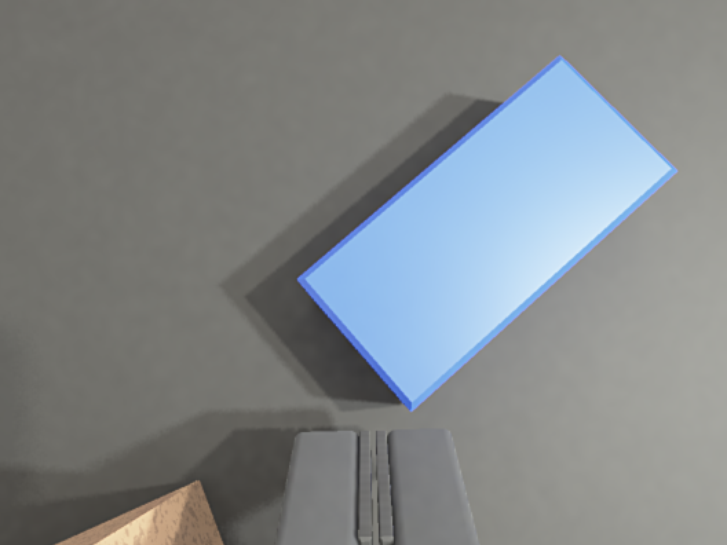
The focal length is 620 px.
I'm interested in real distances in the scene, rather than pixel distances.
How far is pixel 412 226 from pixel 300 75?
65 millimetres

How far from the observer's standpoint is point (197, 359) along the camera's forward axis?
16.0 centimetres

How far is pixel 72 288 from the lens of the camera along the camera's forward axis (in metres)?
0.16

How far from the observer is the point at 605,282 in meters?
0.16

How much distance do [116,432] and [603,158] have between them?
0.441 feet

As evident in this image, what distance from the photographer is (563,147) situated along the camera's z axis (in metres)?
0.14

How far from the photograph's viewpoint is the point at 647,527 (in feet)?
0.50

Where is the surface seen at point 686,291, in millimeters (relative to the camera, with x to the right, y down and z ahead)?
(84, 5, 162)

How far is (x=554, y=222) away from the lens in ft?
0.44

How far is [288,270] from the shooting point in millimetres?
164

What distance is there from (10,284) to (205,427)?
6.5 centimetres

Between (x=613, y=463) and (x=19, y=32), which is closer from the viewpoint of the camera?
(x=613, y=463)

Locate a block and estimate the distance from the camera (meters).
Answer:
[485, 230], 0.135 meters

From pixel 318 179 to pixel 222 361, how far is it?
5.4 cm

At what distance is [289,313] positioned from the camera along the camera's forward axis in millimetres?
162

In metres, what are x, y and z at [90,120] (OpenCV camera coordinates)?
(-0.076, -0.042, 0.171)
